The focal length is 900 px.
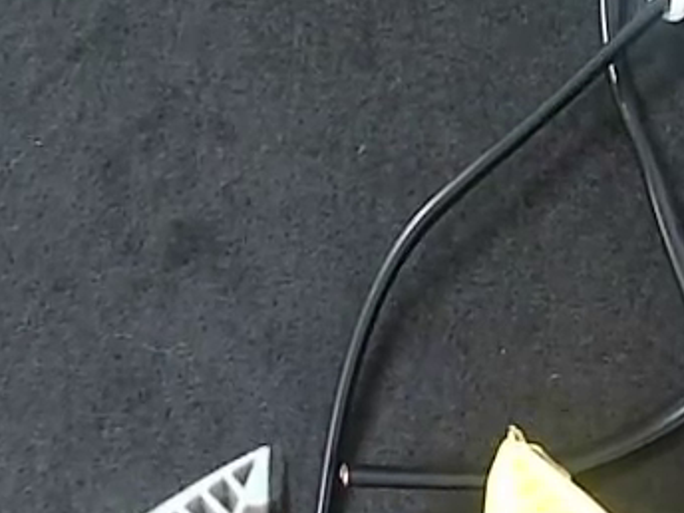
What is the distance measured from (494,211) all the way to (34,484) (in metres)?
0.112

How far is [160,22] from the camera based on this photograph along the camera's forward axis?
21.9cm

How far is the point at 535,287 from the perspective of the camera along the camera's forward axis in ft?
0.593

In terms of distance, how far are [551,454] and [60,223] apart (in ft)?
0.390

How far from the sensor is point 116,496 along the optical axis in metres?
0.183

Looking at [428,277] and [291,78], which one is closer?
[428,277]

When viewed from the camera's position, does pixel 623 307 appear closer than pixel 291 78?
Yes

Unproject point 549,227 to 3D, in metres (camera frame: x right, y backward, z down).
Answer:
(0.042, -0.184, -0.006)

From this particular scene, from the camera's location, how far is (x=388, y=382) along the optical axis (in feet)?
0.590

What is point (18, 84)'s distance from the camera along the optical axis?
22.1cm

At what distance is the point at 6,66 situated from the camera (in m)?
0.223

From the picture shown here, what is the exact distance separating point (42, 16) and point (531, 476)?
169 mm

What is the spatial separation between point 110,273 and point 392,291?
63 mm

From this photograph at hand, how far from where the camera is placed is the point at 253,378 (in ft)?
0.609

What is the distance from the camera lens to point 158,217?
0.202 m

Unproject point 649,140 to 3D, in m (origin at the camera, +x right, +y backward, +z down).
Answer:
(0.062, -0.187, -0.023)

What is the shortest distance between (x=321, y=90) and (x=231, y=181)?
2.9 cm

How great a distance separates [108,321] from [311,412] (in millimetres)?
50

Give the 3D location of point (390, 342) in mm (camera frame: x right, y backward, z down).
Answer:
(10, -182, 18)

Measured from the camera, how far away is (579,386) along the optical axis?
17.3cm
